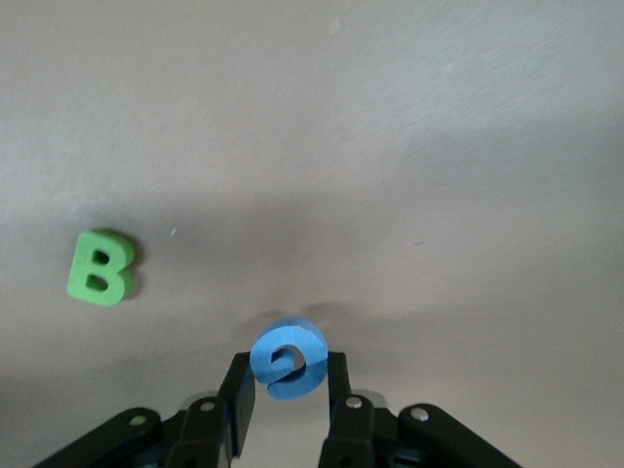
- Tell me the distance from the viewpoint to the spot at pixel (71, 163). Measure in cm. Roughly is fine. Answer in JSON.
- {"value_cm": 16}
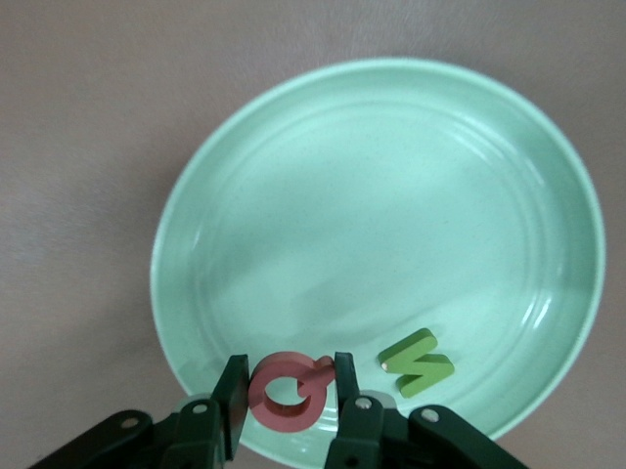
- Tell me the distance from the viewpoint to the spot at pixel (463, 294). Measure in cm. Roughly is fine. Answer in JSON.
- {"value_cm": 19}
